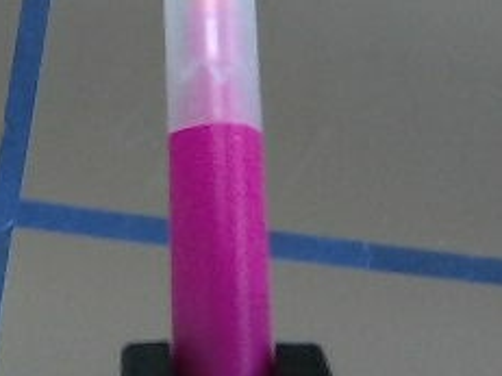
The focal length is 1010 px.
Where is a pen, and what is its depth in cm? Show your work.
Location: (222, 344)
Edge pixels: (171, 243), (267, 240)
Size in pixels = √((267 - 171)² + (243 - 240)²) = 96 px
True size ≈ 1.5 cm
Depth = focal length × true size / size in pixels = 1010 × 1.5 / 96 = 15.8 cm
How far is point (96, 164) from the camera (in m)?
0.36
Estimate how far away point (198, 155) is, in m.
0.16
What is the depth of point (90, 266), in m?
0.36
